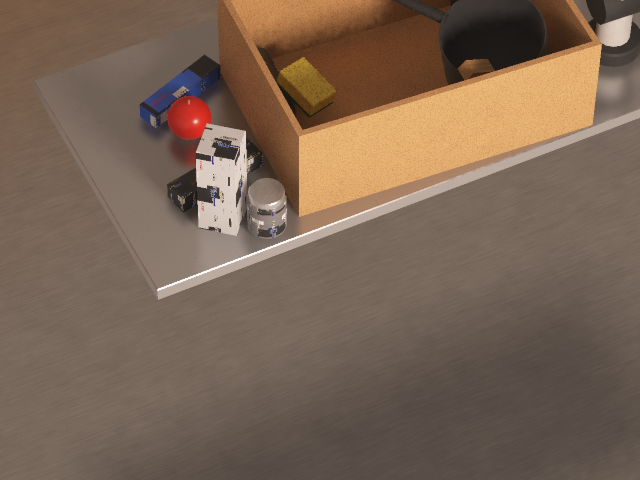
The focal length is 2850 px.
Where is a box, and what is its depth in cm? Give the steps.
Location: (180, 88)
Opposite edges: (144, 118), (215, 63)
Size in pixels = sqrt((215 - 144)**2 + (118 - 63)**2) = 90 px
Actual size ~ 18.0 cm
Depth = focal length * actual size / size in pixels = 2850 * 18.0 / 90 = 570.0 cm
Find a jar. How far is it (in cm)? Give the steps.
Location: (266, 208)
Opposite edges: (267, 178), (267, 238)
Size in pixels = 238 - 178 = 60 px
Actual size ~ 11.1 cm
Depth = focal length * actual size / size in pixels = 2850 * 11.1 / 60 = 527.2 cm
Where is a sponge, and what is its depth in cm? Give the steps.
Location: (306, 87)
Opposite edges: (286, 67), (325, 106)
Size in pixels = sqrt((325 - 286)**2 + (106 - 67)**2) = 55 px
Actual size ~ 10.6 cm
Depth = focal length * actual size / size in pixels = 2850 * 10.6 / 55 = 549.3 cm
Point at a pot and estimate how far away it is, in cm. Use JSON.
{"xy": [486, 32], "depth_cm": 540.6}
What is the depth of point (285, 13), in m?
5.417
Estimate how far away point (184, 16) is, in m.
6.512
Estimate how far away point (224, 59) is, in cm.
541.7
